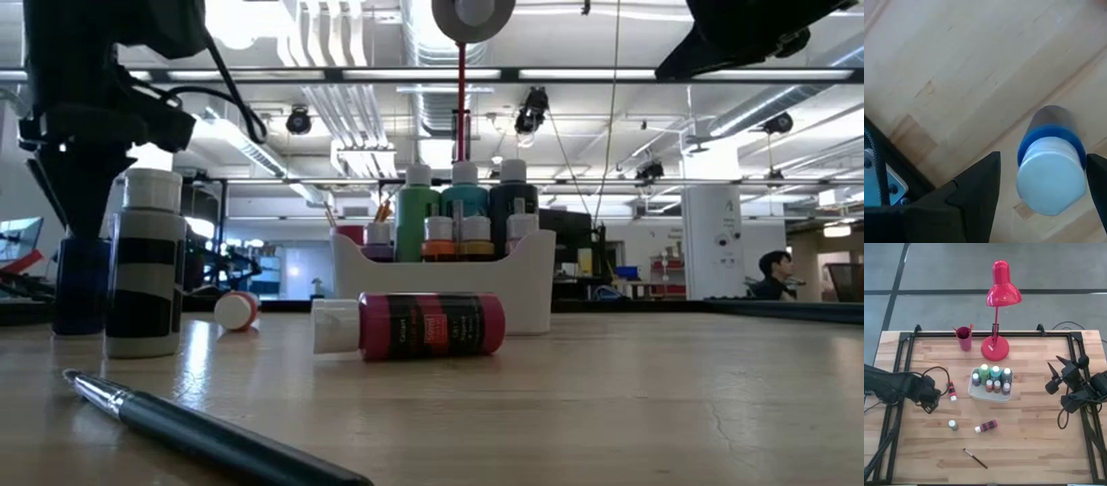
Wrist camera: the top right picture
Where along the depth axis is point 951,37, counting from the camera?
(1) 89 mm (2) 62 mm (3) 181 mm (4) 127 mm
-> 3
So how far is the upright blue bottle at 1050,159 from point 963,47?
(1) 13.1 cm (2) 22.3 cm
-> 1
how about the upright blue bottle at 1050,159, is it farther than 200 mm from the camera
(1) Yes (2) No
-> 2
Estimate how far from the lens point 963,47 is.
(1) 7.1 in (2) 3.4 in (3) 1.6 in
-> 1
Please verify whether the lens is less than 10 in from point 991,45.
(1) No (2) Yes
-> 2
